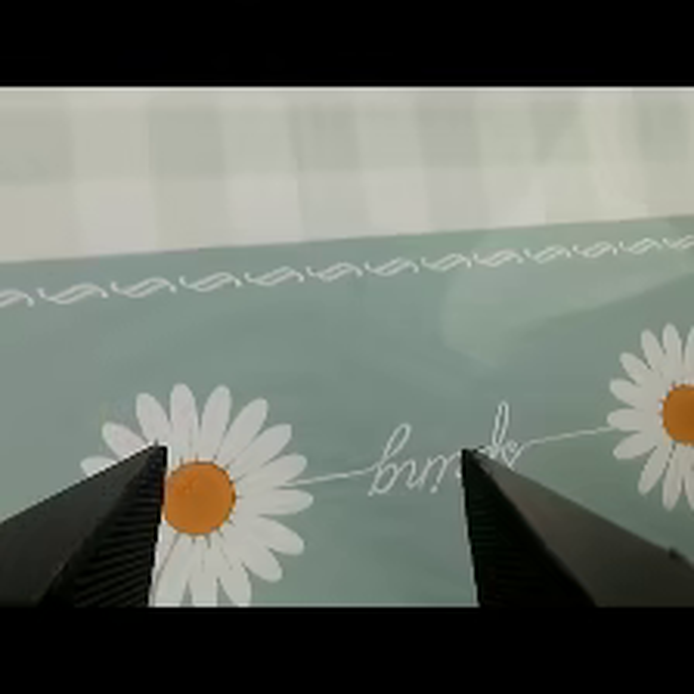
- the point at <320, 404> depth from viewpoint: 40.2 cm
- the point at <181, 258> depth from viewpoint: 38.6 cm
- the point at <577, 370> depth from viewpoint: 45.4 cm
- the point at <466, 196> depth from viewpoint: 44.1 cm
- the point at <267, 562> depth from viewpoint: 38.6 cm
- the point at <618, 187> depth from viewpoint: 47.4 cm
